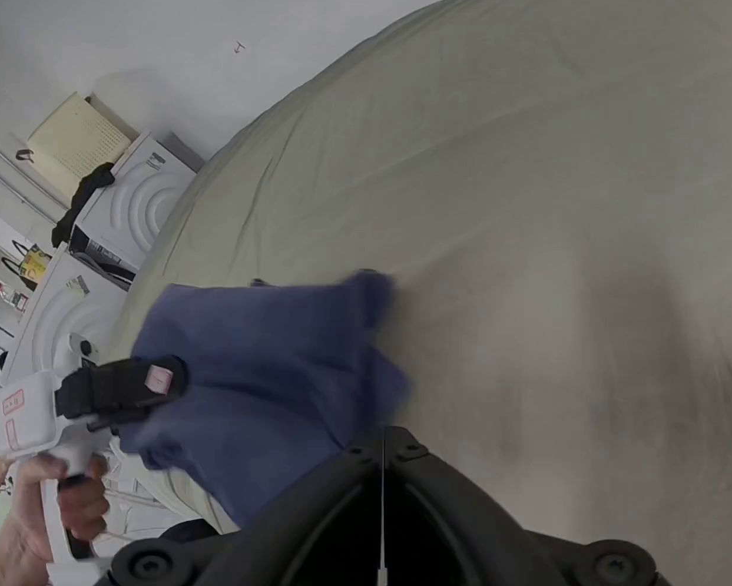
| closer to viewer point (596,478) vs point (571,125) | point (596,478) |
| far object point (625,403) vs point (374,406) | point (374,406) |
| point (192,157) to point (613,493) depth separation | 1392 millimeters |
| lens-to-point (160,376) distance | 213 millimeters |
